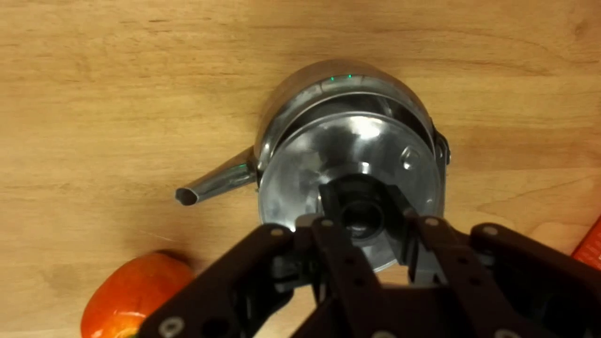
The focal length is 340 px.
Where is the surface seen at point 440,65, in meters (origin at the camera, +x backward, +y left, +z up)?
(-0.247, -0.099, 0.076)

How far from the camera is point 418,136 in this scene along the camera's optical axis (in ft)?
0.53

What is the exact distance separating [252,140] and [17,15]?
0.16 meters

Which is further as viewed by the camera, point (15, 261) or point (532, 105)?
point (15, 261)

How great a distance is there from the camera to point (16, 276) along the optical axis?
0.30m

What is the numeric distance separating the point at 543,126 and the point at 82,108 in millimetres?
347

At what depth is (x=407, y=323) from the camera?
0.08 m

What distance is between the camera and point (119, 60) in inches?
9.07

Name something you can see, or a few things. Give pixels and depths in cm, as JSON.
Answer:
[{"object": "lid", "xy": [347, 148], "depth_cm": 16.1}]

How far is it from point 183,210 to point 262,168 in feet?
0.47

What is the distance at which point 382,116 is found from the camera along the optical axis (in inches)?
6.11

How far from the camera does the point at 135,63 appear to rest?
23.2cm

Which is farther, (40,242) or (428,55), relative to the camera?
(40,242)

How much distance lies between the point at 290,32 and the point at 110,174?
0.17m

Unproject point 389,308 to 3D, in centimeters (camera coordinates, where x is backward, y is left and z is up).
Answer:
(-7.6, -1.9, -3.1)

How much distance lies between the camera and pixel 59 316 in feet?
1.06

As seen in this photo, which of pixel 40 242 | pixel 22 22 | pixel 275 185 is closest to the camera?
pixel 275 185

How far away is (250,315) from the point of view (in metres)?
0.10
